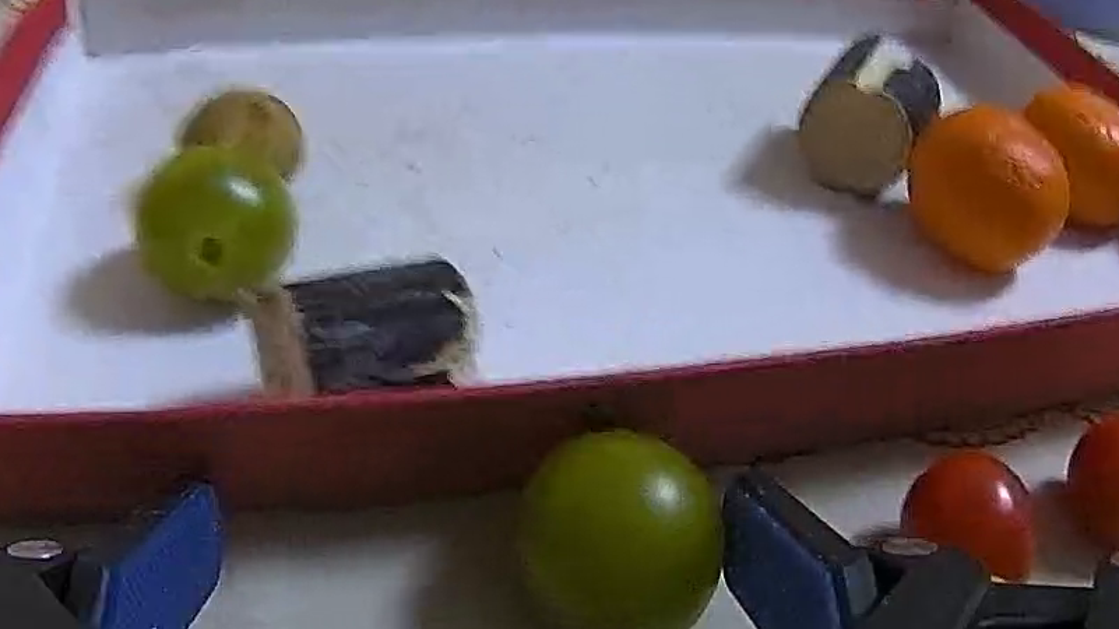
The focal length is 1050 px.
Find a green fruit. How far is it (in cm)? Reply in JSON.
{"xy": [616, 520], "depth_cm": 13.7}
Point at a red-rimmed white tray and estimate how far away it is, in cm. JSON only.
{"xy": [569, 116], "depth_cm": 29.6}
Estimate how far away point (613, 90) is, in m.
0.310
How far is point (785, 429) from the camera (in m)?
0.184
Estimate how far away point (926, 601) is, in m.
0.086
